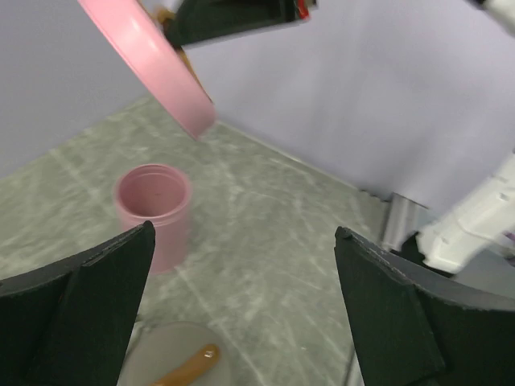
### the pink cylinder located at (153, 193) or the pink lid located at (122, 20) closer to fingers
The pink lid.

